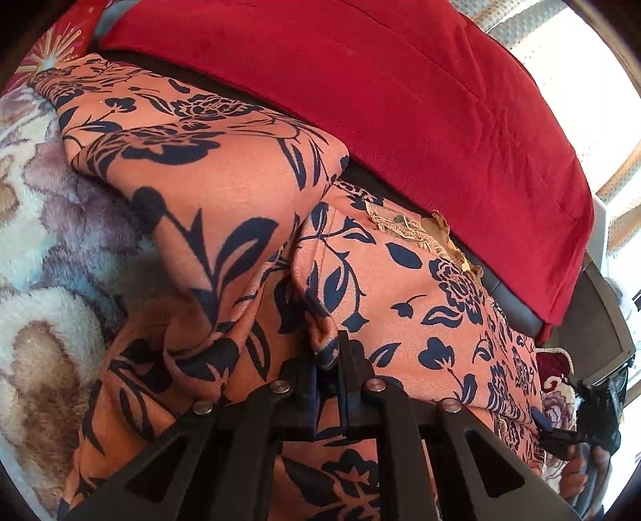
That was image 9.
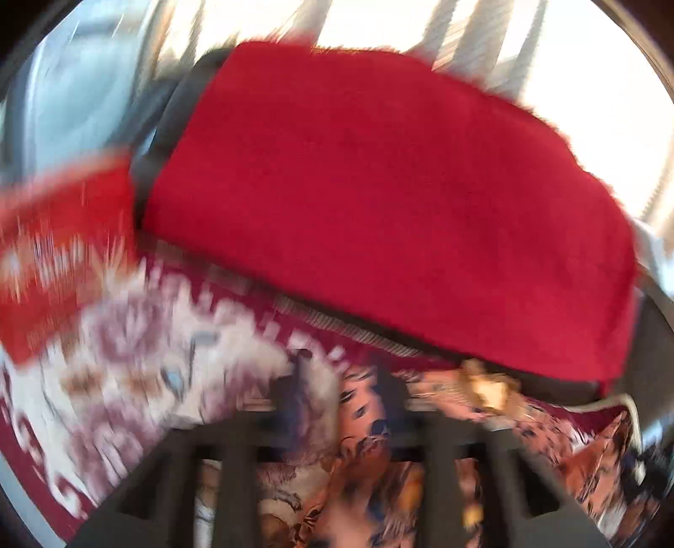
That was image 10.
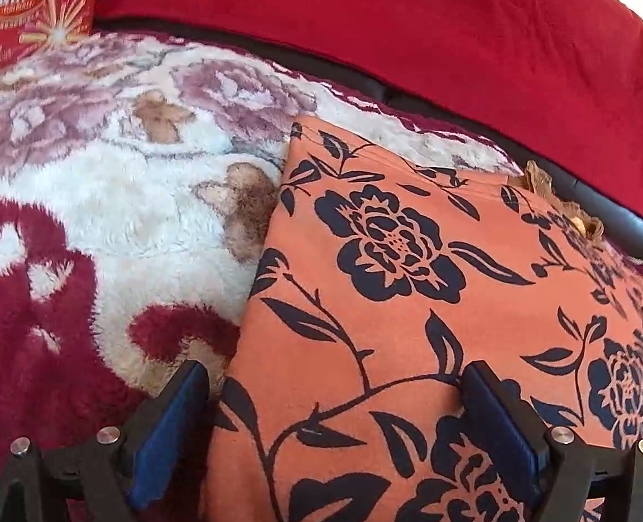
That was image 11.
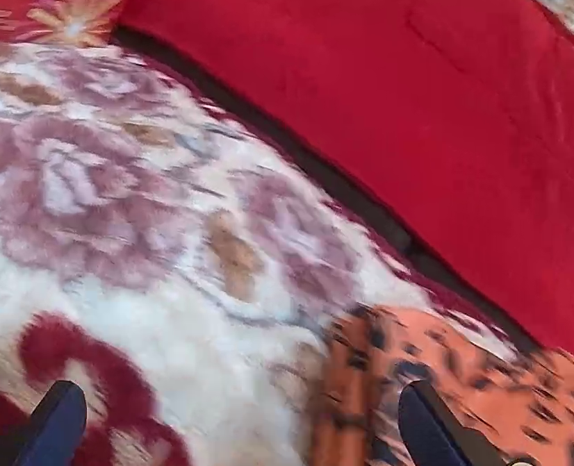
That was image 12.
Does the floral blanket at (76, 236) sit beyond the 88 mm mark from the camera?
Yes.
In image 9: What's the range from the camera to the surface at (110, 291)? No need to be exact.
70 mm.
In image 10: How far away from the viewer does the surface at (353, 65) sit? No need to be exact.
381 mm.
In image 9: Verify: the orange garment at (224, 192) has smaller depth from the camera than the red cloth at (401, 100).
Yes.
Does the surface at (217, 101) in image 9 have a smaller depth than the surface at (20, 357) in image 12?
No.
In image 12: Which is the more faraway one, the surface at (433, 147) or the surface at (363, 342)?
The surface at (433, 147).
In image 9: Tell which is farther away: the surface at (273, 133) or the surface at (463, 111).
The surface at (463, 111).
